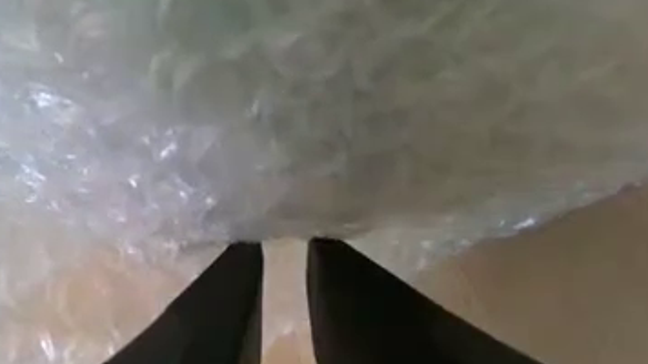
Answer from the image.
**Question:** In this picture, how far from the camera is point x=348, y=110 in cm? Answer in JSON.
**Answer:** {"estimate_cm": 9.7}

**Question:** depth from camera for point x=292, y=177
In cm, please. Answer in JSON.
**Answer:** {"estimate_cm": 10.3}

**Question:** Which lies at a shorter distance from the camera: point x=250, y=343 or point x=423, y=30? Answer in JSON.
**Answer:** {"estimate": "point x=250, y=343"}

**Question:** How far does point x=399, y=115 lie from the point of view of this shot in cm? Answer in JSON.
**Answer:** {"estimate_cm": 10.0}

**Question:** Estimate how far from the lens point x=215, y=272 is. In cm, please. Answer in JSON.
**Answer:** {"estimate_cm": 8.4}

